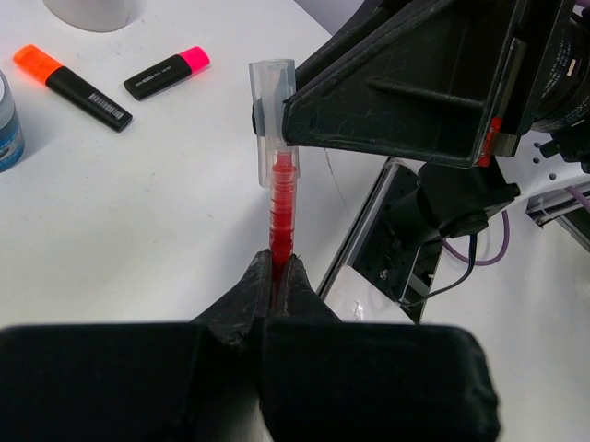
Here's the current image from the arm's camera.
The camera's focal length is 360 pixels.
Could you tell me whether the orange highlighter would fit into a gap 1 centimeter wide?

no

At what distance from the camera does the orange highlighter appear, in centimeters? Roughly is fine. Tell me briefly.

Looking through the camera, the orange highlighter is about 32 centimeters away.

